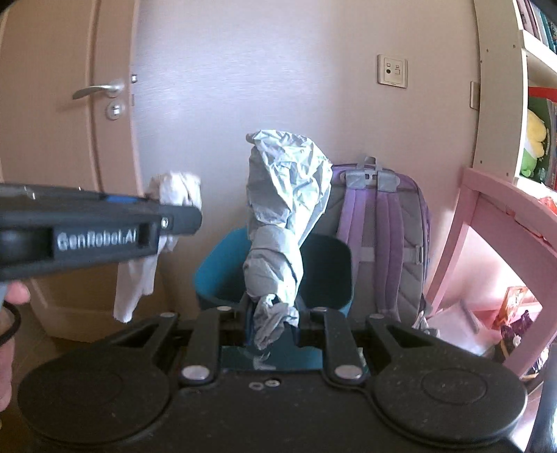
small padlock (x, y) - no small padlock in view
tall crumpled pale grey-blue paper in frame - yep
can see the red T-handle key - nope
the spot at pixel 399,177 to the teal bin at pixel 327,272 straight line - 0.306 metres
